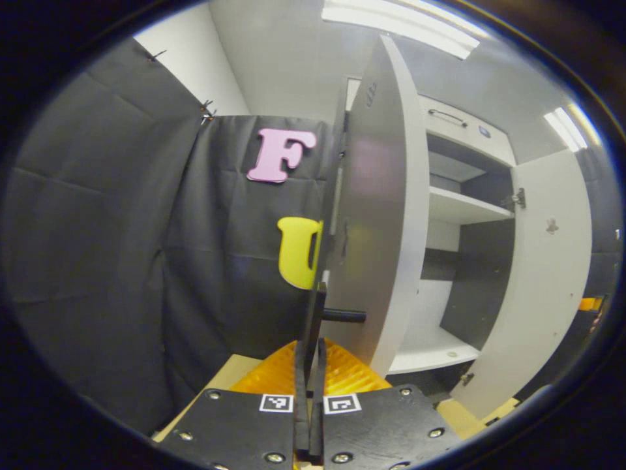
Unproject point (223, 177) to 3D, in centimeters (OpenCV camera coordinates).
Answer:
(-39.9, -29.3, 84.4)

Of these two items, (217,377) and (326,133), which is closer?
(217,377)

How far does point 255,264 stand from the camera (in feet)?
2.673

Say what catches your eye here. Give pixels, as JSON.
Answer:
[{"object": "shoe cabinet", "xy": [460, 209]}]

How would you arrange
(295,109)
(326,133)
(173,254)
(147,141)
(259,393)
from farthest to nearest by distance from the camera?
(295,109)
(326,133)
(173,254)
(147,141)
(259,393)

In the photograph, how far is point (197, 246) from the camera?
799mm

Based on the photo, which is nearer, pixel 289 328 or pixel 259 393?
pixel 259 393

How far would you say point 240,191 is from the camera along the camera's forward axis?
84.2cm

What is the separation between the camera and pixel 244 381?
2.97 inches

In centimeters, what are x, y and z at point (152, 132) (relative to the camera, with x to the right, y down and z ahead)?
(-66.0, -48.7, 56.6)

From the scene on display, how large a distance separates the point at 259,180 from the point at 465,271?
3.022 ft

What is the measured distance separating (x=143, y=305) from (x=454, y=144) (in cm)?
118.7

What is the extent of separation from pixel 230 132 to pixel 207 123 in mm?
188

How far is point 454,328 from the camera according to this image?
552mm

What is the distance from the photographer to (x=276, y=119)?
91.9 cm

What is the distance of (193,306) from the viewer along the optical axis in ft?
2.539

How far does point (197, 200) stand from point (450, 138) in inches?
37.45

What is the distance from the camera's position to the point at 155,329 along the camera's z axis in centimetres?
62.6
